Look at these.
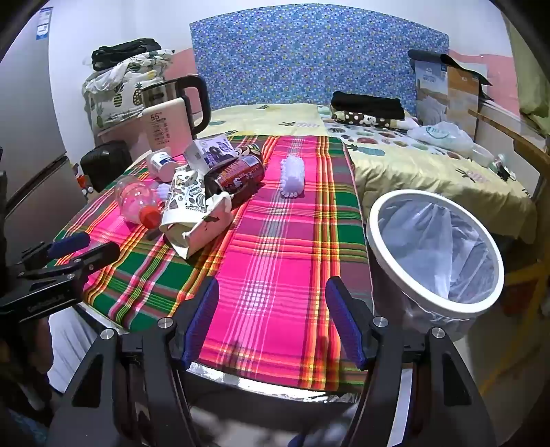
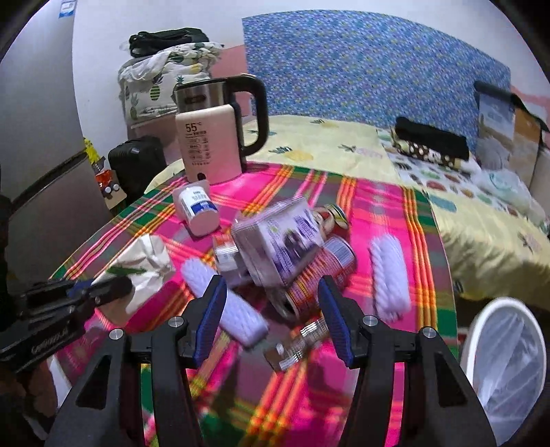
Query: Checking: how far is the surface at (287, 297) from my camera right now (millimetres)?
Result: around 163 millimetres
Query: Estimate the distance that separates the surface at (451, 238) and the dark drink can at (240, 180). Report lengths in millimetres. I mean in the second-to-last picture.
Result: around 386 millimetres
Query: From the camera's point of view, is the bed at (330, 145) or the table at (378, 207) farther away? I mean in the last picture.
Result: the bed
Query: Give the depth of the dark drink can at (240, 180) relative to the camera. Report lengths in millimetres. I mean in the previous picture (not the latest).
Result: around 299 millimetres
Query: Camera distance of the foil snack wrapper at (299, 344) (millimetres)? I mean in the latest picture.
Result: around 164 millimetres
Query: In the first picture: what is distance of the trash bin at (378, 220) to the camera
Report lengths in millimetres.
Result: around 250 millimetres
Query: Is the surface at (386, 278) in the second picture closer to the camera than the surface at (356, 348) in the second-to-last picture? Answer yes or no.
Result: no
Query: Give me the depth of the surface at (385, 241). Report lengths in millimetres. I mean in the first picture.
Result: around 317 millimetres
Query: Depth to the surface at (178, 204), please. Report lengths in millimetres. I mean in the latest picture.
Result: around 295 millimetres
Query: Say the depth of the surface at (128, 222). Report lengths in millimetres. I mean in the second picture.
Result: around 330 millimetres
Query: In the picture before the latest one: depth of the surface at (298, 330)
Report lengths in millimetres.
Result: around 161 millimetres
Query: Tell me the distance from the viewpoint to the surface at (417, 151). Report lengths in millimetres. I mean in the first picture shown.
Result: around 666 millimetres
